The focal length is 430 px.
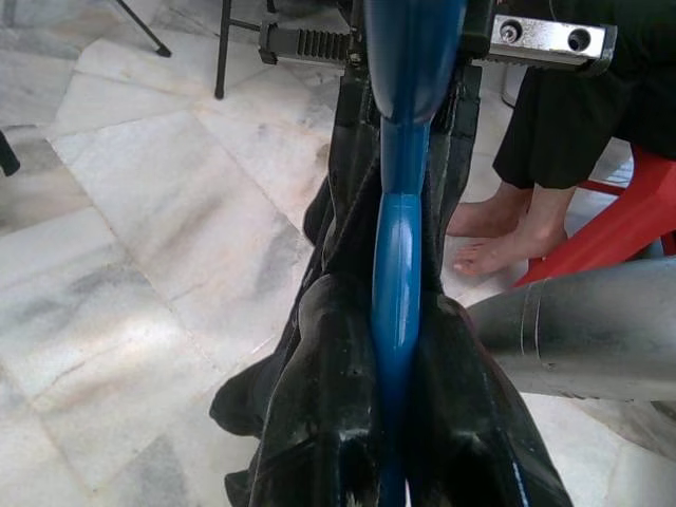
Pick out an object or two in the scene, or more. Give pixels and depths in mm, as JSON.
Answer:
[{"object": "red stool", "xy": [624, 222], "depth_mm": 719}]

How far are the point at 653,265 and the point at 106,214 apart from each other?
0.986m

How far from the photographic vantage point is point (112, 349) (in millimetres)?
805

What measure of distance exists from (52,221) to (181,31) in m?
0.701

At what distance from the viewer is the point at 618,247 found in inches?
29.35

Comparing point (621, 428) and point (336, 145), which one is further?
point (621, 428)

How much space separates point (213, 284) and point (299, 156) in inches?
15.82

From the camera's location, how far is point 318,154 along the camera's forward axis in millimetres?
1100

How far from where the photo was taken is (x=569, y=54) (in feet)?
0.442

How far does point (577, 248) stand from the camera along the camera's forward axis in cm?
78.9

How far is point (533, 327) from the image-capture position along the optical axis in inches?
12.84

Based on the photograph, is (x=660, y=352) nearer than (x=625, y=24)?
Yes

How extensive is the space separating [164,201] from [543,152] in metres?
0.792

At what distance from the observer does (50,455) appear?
0.712 meters

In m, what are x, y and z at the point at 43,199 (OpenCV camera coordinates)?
(-0.660, -0.126, 0.938)

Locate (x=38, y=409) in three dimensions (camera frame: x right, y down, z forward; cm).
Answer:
(-52.9, 26.9, 74.2)

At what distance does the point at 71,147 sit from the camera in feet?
3.317

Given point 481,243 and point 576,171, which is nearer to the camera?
point 576,171
